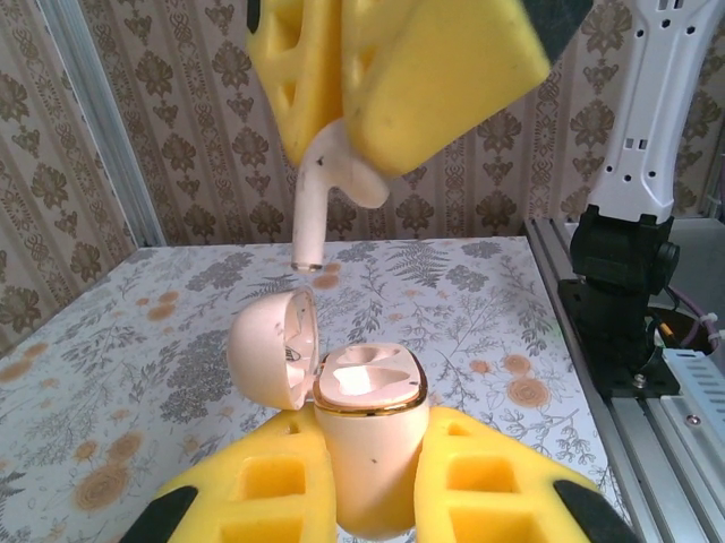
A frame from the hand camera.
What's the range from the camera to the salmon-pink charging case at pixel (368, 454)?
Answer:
74 mm
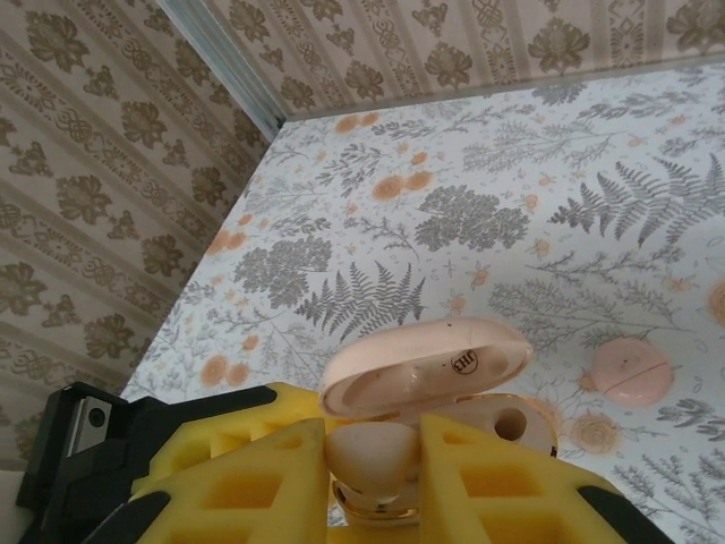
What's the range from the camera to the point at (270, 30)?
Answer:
670 mm
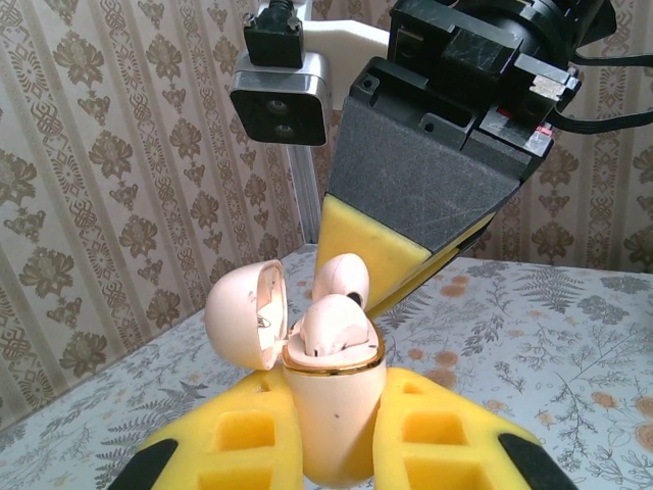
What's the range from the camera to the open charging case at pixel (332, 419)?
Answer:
74 mm
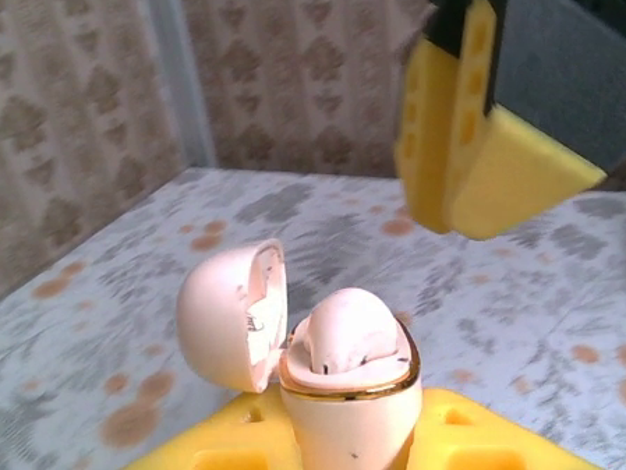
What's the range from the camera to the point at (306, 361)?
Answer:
83 mm
